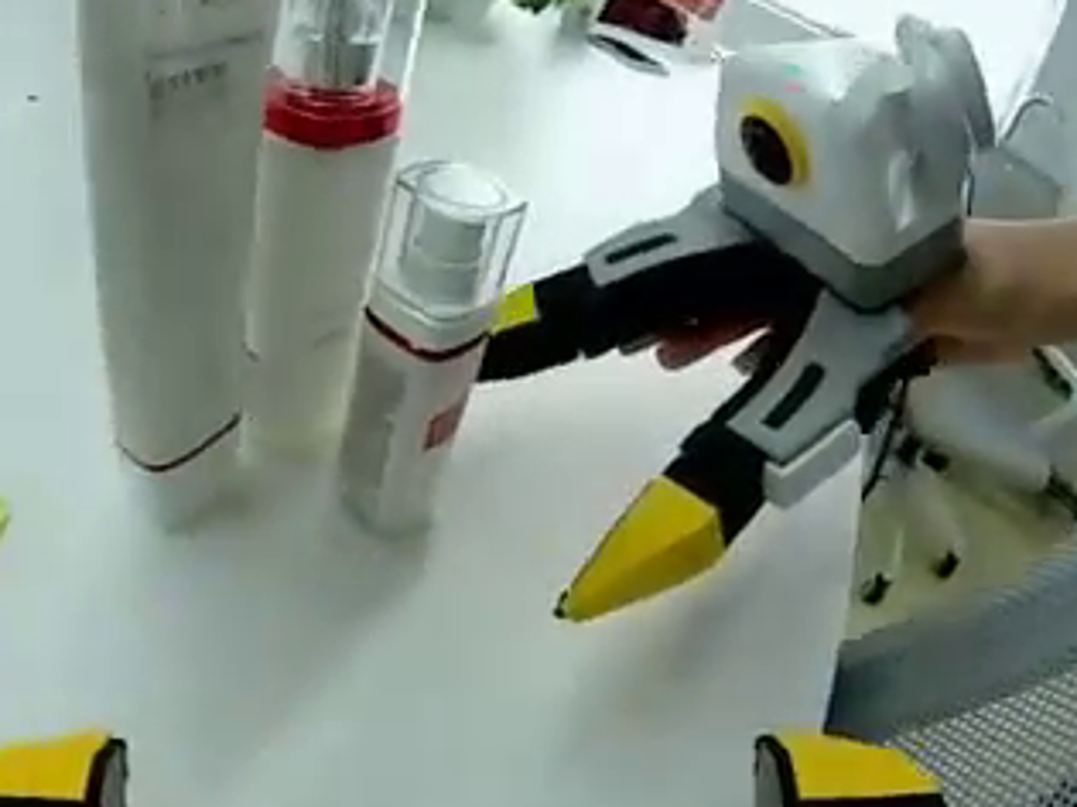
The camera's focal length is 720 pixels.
width of the small spray bottle near (449, 223) - 1.3 inches
the small spray bottle near (449, 223) camera range - 6.7 inches
